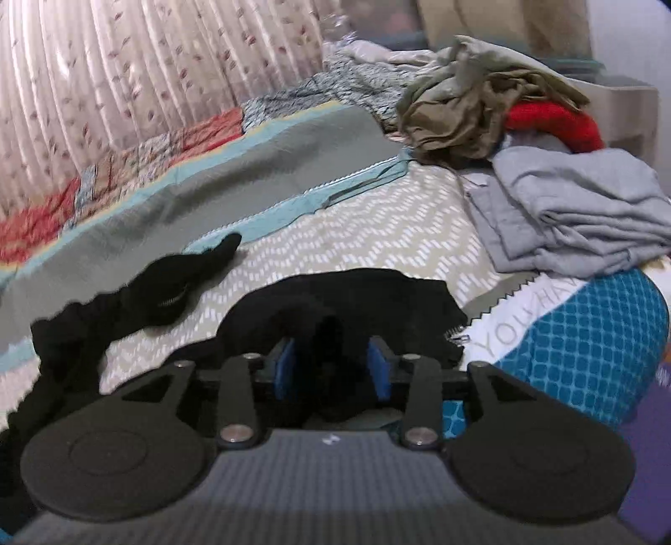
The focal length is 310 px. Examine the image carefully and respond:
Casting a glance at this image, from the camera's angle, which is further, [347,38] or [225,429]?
[347,38]

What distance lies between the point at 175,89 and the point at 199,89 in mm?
109

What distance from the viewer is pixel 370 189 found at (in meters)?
0.506

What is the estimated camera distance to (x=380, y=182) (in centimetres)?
51.7

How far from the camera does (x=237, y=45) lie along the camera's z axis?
3.344 ft

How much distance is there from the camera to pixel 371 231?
0.407 m

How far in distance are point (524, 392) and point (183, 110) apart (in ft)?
4.746

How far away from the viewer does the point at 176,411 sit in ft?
0.200

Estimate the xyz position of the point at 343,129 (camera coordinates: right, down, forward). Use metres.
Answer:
(0.028, -0.326, 0.676)

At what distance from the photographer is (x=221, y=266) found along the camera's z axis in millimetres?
446

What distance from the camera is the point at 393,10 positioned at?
738 millimetres

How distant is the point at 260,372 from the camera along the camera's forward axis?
92mm

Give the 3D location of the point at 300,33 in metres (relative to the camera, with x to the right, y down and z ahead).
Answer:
(-0.132, -1.021, 1.067)

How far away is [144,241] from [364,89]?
28.99 inches

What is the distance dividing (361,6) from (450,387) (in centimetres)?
130.7

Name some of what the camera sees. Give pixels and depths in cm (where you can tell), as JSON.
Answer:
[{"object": "folded grey garment", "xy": [579, 209]}, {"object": "grey-and-teal blanket", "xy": [235, 176], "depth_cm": 67.5}]

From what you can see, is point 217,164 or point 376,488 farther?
point 217,164

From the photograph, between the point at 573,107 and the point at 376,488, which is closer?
the point at 376,488
